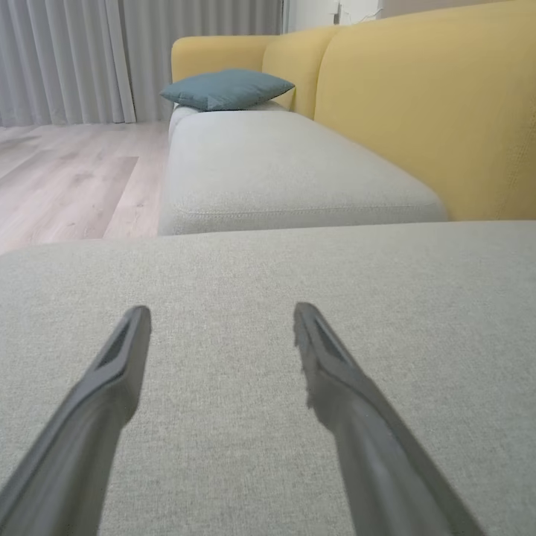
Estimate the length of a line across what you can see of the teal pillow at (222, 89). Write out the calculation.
Physical size ≈ 64.0 cm
Edges: (161, 92), (292, 87)
Size in pixels = sqrt((292 - 161)^2 + (92 - 87)^2) = 131 px
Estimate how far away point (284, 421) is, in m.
0.23
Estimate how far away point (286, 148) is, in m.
0.90
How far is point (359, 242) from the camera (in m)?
0.44
